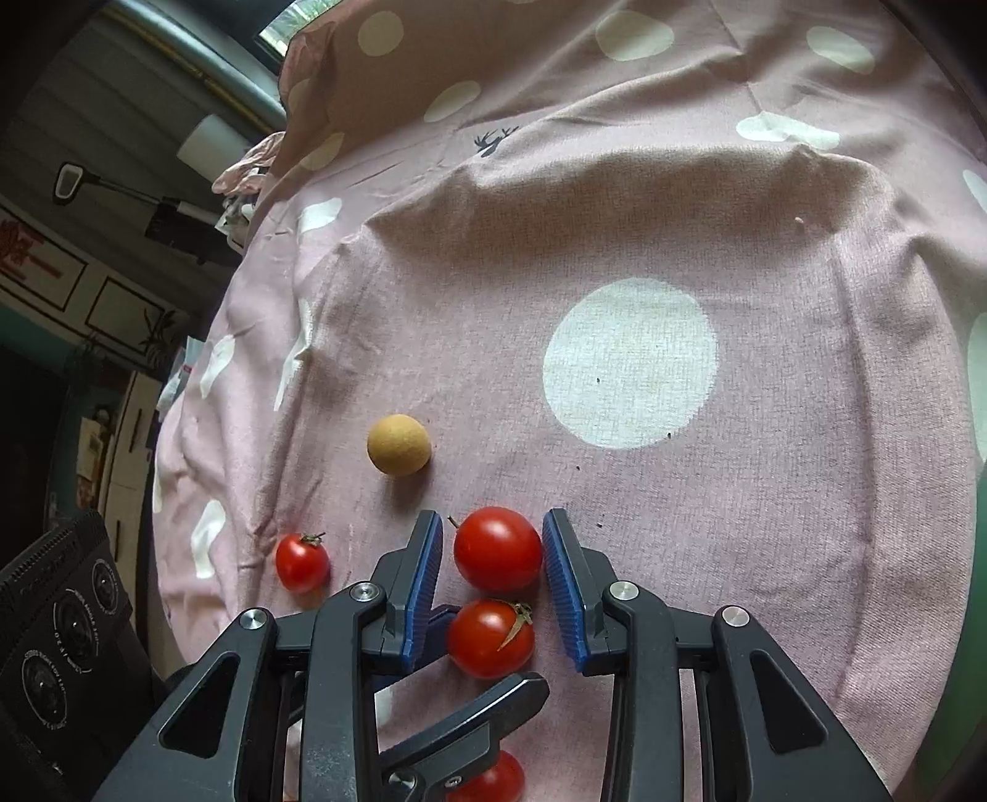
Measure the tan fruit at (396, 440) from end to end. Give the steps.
Physical size ≈ 2.6 cm
Opposite edges: (386, 416), (410, 475)
Apparent size = sqrt((410 - 386)^2 + (475 - 416)^2) = 64 px
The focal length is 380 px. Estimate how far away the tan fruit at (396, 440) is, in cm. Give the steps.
Depth = focal length * physical size / apparent size = 380 * 2.6 / 64 = 15.4 cm
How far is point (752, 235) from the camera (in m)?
0.11
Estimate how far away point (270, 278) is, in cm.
31.4
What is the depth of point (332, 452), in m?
0.19
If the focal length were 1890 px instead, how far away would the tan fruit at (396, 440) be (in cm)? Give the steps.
Depth = focal length * physical size / apparent size = 1890 * 2.6 / 64 = 76.8 cm
